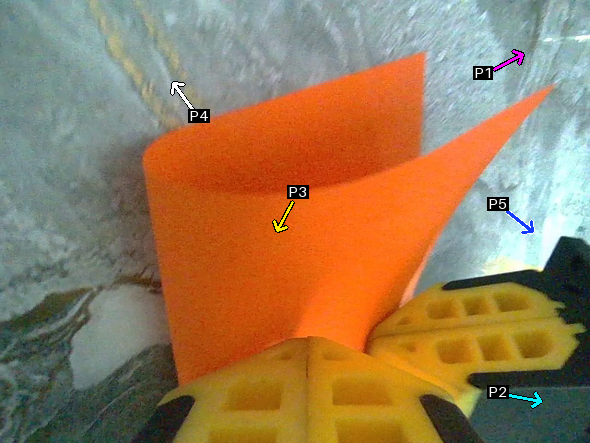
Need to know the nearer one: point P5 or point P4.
Point P4, I think.
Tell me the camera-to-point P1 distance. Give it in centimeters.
Its depth is about 16 cm.
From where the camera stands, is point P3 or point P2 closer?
Point P3 is in front.
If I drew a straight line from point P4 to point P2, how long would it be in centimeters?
Somewhere around 12 cm.
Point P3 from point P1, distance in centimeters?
I'd say 15 cm.
